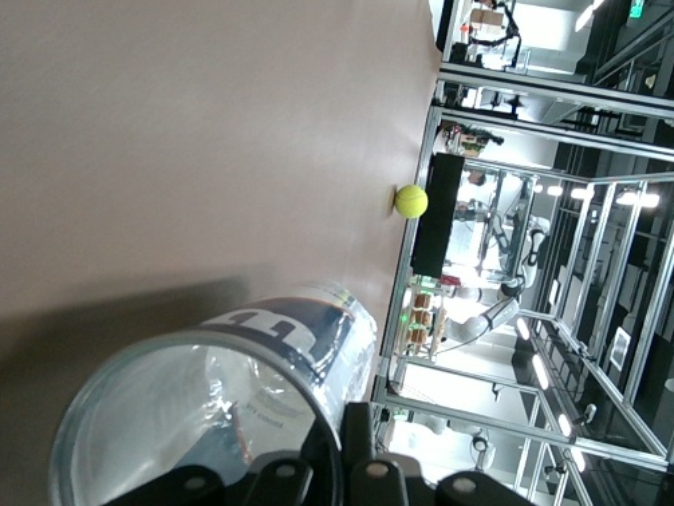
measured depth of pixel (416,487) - 11.9 centimeters.
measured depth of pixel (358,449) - 13.1 centimeters.
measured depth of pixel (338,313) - 21.6 centimeters.
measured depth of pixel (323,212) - 48.2 centimeters.
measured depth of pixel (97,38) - 16.1 centimeters.
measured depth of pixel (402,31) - 72.4 centimeters.
